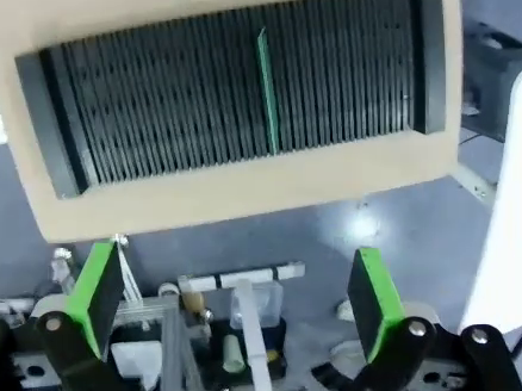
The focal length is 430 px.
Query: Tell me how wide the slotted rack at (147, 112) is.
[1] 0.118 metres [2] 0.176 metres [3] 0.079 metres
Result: [2]
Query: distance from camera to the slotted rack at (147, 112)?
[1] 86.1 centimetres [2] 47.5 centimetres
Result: [2]
